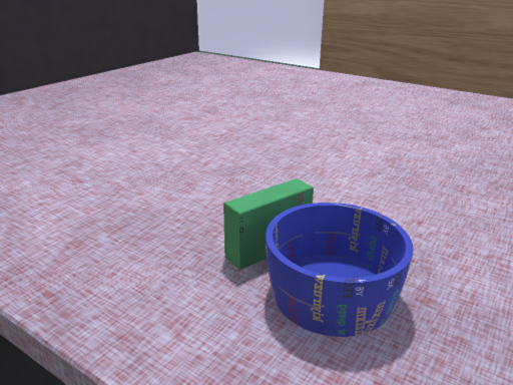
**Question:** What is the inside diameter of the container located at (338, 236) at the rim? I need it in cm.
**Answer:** roughly 9.2 centimetres

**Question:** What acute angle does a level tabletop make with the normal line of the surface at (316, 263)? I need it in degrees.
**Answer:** roughly 90 degrees

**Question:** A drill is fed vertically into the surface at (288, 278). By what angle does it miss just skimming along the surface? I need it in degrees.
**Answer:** roughly 3 degrees

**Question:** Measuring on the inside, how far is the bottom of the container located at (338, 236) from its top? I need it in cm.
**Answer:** roughly 4.4 centimetres

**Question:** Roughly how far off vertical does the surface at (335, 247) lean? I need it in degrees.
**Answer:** roughly 10 degrees

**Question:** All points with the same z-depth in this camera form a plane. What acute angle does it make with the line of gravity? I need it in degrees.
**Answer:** roughly 27 degrees

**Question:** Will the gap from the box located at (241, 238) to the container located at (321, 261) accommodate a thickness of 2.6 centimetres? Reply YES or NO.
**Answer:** NO

